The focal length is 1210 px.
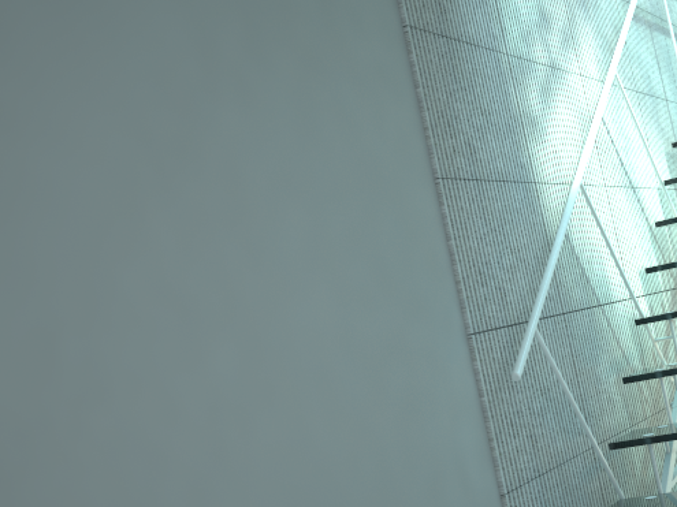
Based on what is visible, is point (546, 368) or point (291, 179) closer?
point (291, 179)

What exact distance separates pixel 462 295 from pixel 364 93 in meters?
0.58

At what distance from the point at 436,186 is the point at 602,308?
107cm

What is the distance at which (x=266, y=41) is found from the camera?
100 inches

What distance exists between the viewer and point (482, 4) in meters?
3.56

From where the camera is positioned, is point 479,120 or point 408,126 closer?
point 408,126

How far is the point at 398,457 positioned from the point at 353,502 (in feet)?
0.71

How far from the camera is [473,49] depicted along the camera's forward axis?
3.43 m

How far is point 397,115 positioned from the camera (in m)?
2.97

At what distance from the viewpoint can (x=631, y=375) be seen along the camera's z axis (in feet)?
11.9

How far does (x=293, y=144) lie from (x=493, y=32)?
126 centimetres

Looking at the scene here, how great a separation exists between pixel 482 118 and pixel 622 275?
826mm

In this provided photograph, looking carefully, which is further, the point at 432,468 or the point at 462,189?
the point at 462,189

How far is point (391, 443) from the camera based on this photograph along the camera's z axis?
103 inches

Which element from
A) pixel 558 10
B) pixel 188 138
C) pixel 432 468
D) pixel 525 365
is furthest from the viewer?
pixel 558 10

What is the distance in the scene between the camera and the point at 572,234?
3.79m

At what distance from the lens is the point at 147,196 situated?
6.96 feet

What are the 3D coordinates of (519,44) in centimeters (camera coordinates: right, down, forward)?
(57, -66, 375)

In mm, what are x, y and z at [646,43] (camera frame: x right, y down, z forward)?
(1314, -902, 5060)

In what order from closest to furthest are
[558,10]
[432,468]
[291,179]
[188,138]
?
[188,138]
[291,179]
[432,468]
[558,10]

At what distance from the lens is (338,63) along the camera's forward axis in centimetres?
278

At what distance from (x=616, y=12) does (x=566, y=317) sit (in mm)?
1695

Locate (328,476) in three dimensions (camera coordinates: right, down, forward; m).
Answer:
(-0.02, 0.43, 2.40)
